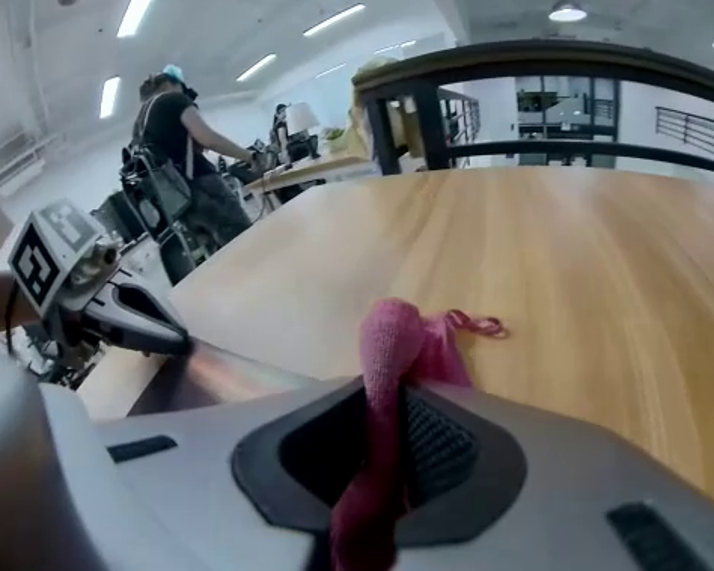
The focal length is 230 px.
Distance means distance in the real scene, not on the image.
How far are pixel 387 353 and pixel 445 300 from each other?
90 millimetres

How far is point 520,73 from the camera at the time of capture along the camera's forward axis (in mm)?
278

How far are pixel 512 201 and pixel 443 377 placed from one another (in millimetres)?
275

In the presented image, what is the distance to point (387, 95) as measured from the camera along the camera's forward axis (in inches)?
17.72

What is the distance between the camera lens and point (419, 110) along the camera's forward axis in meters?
0.44

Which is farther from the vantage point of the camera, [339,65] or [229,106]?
[229,106]

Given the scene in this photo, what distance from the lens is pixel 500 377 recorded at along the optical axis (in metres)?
0.11

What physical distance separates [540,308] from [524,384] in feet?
0.20

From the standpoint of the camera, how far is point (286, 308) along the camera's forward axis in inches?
8.84

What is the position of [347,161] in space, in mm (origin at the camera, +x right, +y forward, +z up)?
(-54, 934, 552)

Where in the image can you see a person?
(183, 158)

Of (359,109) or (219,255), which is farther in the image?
(359,109)

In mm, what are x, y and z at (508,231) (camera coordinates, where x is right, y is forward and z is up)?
(164, 210, 58)

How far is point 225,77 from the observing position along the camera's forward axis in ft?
11.78

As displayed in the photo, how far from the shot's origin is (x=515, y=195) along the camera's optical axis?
0.27 metres

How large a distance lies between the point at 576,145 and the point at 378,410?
64.7 centimetres

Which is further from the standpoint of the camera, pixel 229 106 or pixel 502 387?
pixel 229 106

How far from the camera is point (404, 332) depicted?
10.4 centimetres

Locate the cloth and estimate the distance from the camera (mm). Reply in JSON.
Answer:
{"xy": [386, 384], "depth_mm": 97}
